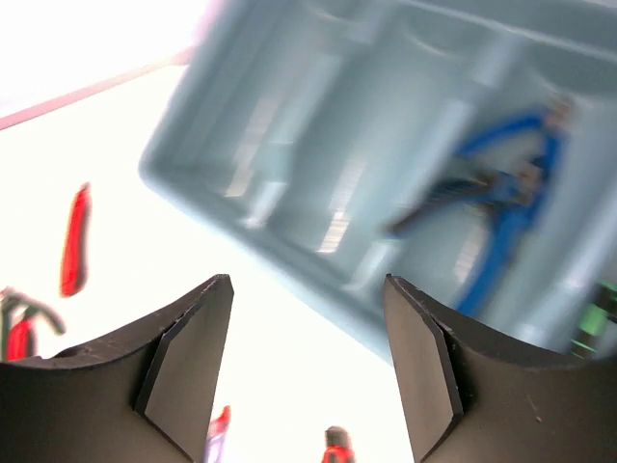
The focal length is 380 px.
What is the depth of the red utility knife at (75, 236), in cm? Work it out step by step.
True span ≈ 14.3 cm
Opposite edges: (72, 295), (79, 190)
Apparent span = sqrt((79 - 72)^2 + (295 - 190)^2) = 105 px
Depth = focal length * true span / apparent span = 380 * 14.3 / 105 = 51.8 cm
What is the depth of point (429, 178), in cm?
28.6
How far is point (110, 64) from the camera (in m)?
0.531
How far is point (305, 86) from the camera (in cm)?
33.4
